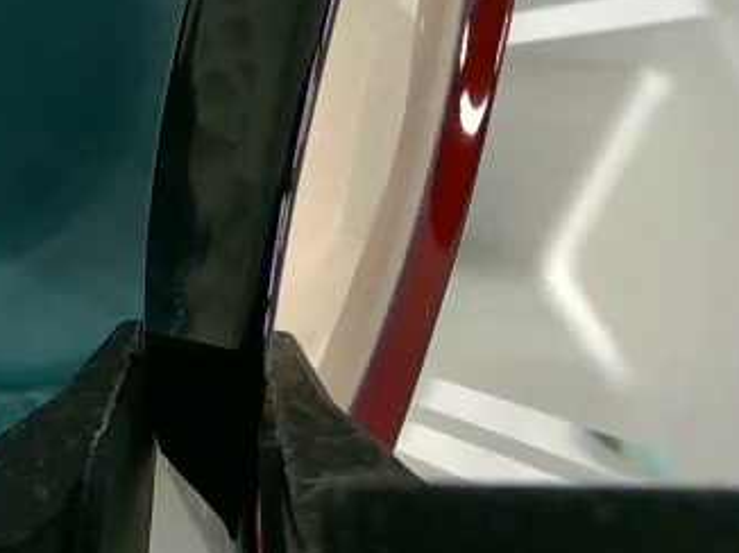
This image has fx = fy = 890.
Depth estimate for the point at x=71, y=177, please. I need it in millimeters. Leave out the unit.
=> 224
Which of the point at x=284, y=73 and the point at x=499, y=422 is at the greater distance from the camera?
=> point at x=499, y=422
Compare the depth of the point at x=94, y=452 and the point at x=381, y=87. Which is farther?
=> point at x=381, y=87
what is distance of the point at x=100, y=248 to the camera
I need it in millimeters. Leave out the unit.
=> 234
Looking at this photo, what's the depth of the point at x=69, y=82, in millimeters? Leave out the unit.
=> 218
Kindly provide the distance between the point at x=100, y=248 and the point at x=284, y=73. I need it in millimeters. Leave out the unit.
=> 148
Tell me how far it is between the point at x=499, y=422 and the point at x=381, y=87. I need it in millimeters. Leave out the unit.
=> 168
